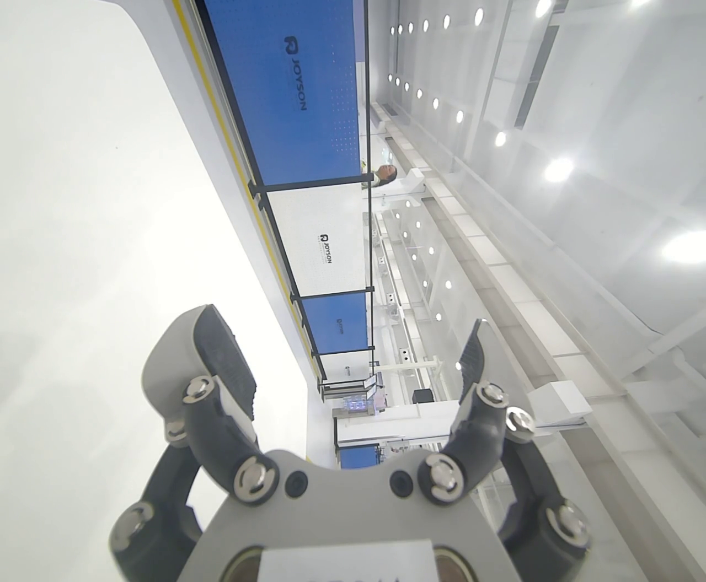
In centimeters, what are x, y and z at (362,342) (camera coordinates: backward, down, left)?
(-359.8, 49.9, -20.8)

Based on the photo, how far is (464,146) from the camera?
443.4 cm

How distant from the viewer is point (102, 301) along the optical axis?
0.21m

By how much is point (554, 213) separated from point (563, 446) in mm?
2954

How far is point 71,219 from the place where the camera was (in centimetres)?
18.9

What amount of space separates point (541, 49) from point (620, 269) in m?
2.62

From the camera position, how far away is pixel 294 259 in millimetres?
2656

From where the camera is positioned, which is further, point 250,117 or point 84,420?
point 250,117

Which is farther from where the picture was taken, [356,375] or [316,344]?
[356,375]

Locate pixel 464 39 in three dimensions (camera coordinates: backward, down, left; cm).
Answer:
(-378.3, -422.1, -182.3)

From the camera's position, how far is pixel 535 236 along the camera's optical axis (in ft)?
11.20

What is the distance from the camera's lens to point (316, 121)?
1.86m

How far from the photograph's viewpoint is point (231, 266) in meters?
0.46

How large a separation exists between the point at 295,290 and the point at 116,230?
2.74 m

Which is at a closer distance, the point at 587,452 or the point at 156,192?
the point at 156,192

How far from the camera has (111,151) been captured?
228 millimetres

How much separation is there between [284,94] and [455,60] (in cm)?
422.8

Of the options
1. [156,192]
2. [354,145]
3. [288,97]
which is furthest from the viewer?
[354,145]

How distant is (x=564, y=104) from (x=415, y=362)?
14.108ft

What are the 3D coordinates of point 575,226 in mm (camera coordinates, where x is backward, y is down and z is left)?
(-2805, -937, -2591)

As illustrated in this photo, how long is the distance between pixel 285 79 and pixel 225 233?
1.90 m

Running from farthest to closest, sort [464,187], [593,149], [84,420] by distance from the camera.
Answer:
[464,187], [593,149], [84,420]

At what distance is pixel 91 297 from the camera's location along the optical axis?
0.20m
